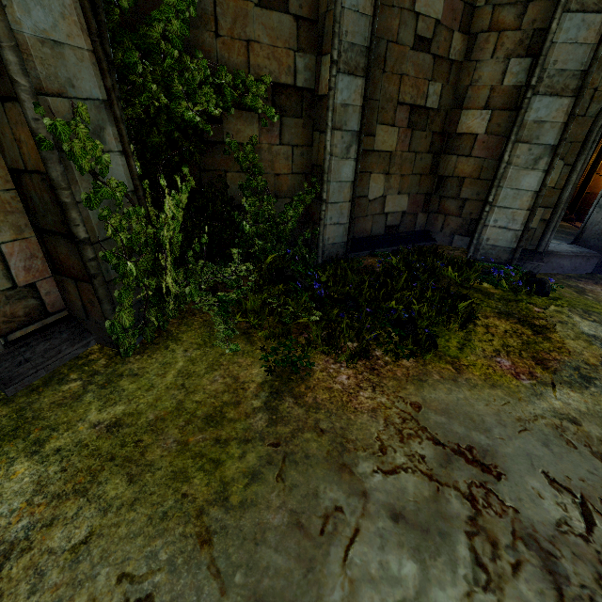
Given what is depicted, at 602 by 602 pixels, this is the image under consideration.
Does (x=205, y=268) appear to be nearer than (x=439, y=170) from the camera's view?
Yes

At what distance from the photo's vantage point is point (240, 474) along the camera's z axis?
7.50ft

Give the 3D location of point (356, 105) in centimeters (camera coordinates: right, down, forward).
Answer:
(92, -322, 496)

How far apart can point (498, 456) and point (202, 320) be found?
3473mm

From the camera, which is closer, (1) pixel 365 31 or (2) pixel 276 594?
(2) pixel 276 594

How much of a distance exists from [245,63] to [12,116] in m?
3.14

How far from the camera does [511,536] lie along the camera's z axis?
2.07 metres

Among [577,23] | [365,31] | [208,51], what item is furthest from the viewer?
[577,23]

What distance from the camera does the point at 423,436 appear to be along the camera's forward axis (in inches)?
106

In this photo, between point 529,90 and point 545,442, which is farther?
point 529,90

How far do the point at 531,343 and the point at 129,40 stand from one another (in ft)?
21.1

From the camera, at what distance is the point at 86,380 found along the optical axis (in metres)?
3.11

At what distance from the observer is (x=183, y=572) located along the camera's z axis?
1773 mm

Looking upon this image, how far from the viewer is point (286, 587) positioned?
1.75 m

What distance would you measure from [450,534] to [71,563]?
241cm

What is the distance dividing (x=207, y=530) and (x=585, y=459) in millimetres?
3179

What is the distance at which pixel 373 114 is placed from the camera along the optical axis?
575 cm

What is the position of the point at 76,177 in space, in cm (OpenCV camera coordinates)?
(-202, -111, 271)

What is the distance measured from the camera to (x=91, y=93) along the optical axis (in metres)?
2.78

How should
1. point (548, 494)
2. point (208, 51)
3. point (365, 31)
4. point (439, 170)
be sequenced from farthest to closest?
point (439, 170)
point (365, 31)
point (208, 51)
point (548, 494)

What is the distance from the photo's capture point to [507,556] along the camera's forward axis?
197cm

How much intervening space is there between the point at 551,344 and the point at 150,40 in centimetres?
652

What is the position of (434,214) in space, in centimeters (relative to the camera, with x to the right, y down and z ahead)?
(333, -215, 754)
